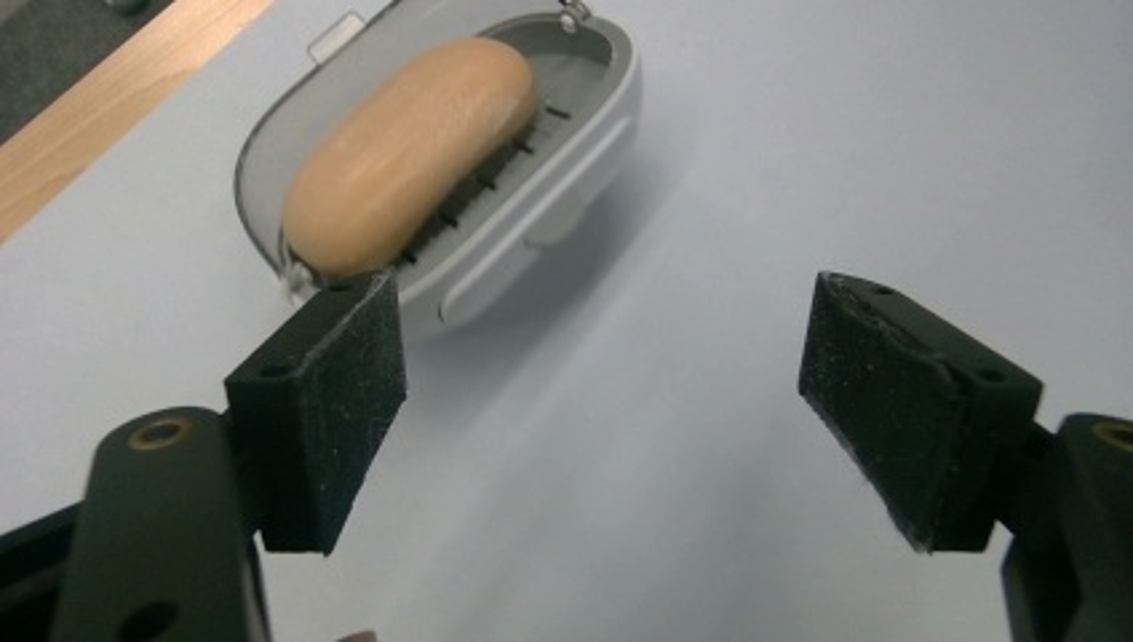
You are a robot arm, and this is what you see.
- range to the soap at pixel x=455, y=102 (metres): 0.165
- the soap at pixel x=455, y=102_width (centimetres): 3.7
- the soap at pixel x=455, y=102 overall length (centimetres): 8.7
